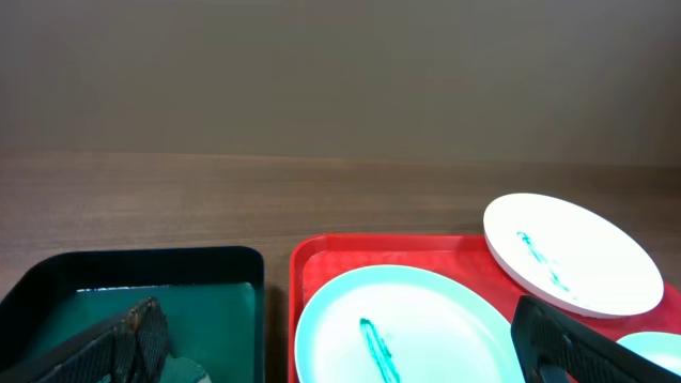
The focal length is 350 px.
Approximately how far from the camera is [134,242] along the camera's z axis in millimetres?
375

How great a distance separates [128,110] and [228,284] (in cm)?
36.5

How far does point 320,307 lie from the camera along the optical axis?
0.299 metres

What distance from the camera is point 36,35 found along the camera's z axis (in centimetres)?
46.5

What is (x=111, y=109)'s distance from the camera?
1.729 ft

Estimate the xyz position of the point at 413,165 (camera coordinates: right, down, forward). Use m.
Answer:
(0.131, -0.047, 0.626)

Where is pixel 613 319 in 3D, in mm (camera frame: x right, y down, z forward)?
(269, 126, 338)

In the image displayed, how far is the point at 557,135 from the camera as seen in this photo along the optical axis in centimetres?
68.2

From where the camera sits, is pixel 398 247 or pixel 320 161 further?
pixel 320 161

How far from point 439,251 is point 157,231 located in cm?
32.8

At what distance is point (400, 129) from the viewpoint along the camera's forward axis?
619 mm

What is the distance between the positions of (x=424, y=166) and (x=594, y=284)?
12.63 inches

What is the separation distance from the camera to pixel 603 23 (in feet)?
1.917

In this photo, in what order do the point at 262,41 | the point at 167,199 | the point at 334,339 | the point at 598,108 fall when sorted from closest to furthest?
1. the point at 334,339
2. the point at 167,199
3. the point at 262,41
4. the point at 598,108

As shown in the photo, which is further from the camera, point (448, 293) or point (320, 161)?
point (320, 161)

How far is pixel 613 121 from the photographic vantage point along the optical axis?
68.9 centimetres

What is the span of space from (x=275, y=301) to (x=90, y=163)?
15.71 inches

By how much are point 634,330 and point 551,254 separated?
102 mm

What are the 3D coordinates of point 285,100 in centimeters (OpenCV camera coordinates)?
(-8.8, -14.7, 56.1)

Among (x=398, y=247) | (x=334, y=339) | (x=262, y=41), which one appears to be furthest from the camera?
(x=262, y=41)

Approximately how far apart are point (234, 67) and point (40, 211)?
31.0 cm

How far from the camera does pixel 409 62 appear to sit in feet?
1.844

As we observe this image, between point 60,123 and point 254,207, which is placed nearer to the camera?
point 254,207
